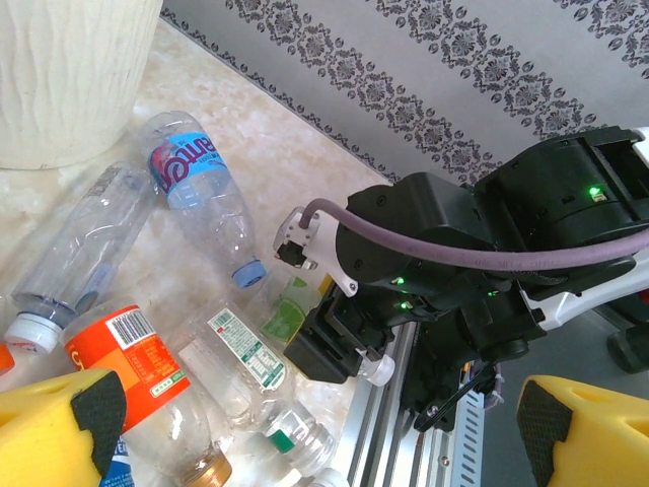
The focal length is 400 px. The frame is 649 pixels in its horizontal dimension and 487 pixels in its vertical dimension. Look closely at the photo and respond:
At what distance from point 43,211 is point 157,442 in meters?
0.236

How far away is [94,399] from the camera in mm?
83

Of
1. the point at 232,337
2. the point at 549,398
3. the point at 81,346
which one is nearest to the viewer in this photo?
the point at 549,398

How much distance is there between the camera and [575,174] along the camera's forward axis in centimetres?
20.4

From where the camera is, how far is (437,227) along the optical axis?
0.624 feet

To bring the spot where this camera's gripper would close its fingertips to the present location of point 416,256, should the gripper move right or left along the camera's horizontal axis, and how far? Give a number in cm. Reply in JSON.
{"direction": "right", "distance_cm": 4.4}

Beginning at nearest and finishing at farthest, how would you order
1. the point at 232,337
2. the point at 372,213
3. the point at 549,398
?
the point at 549,398, the point at 372,213, the point at 232,337

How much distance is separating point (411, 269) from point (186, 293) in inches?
10.03

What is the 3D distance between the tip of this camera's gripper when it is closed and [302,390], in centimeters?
32.1

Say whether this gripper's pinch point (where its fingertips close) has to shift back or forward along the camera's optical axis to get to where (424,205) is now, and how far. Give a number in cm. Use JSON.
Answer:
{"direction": "forward", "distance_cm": 10.4}

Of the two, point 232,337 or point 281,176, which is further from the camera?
point 281,176

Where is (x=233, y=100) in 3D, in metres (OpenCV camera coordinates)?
(-0.121, -0.211, 0.576)

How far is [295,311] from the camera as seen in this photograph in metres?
0.369

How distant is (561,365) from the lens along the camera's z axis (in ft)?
1.987

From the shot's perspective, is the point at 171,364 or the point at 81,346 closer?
the point at 81,346

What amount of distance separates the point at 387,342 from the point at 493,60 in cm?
44.9

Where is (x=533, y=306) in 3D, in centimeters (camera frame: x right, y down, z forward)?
(21.0, 5.8, 38.5)

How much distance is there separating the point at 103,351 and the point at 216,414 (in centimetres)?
11.8

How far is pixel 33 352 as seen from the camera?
12.00 inches

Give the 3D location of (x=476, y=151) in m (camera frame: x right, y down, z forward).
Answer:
(0.258, -0.155, 0.647)

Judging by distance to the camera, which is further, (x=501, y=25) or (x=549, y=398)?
(x=501, y=25)

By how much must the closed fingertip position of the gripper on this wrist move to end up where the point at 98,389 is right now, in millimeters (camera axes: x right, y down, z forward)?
(-48, -4, -9)

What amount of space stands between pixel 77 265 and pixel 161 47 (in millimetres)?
391

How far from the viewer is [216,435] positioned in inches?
13.21

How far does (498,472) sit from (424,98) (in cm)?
51.8

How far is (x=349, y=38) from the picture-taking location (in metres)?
0.599

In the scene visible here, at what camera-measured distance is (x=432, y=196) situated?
201 millimetres
